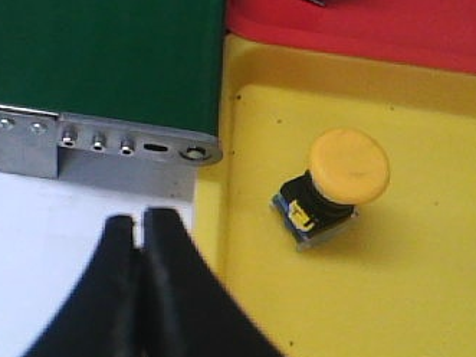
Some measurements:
fingers to the bright yellow tray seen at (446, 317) forward along the approach axis:
0.205 m
end effector tip to the yellow button distance:
0.233 m
the bright yellow tray left-right relation to gripper:
right
